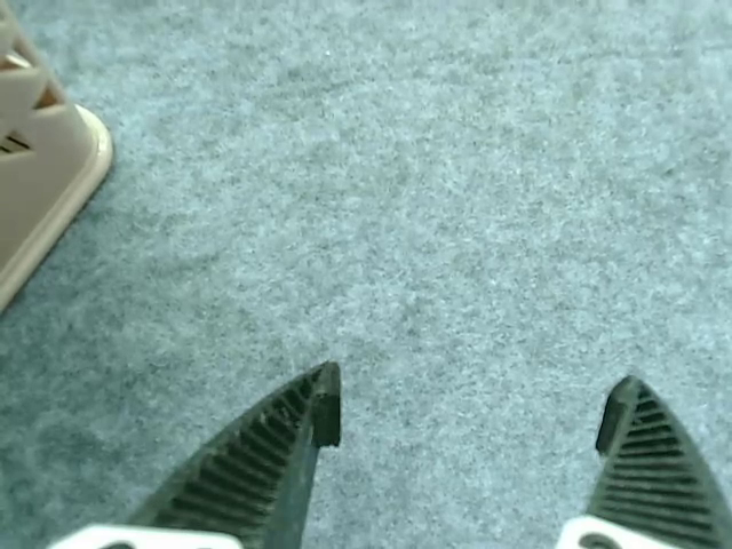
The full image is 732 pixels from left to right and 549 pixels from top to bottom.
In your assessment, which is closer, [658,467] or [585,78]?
[658,467]

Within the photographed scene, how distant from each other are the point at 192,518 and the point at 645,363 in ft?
0.49

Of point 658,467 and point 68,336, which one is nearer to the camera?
point 658,467

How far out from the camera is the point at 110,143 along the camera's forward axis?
0.572 ft

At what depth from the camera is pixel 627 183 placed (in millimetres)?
193

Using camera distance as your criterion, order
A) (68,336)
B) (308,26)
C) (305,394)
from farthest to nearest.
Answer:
1. (308,26)
2. (68,336)
3. (305,394)

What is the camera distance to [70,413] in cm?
15.1

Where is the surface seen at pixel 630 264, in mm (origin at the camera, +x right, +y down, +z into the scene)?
(88, -4, 183)

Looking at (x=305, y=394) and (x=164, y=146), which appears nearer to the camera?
(x=305, y=394)

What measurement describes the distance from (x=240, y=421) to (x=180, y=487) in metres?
0.02

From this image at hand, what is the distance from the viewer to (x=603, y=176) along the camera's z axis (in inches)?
7.58

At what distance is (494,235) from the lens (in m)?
0.18

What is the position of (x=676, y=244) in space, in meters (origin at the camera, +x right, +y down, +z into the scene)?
(0.107, -0.011, 0.187)

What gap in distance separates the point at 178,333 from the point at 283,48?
0.371 ft

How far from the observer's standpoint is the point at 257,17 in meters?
0.20

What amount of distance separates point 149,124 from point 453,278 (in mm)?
119

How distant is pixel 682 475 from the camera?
0.08m

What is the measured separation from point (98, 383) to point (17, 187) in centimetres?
6.1

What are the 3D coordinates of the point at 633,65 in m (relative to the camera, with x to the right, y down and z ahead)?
(0.103, -0.085, 0.210)

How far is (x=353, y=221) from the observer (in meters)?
0.18

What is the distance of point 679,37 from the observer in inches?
8.57

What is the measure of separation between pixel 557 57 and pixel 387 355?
139mm

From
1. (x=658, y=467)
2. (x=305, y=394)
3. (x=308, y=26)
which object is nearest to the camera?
(x=658, y=467)
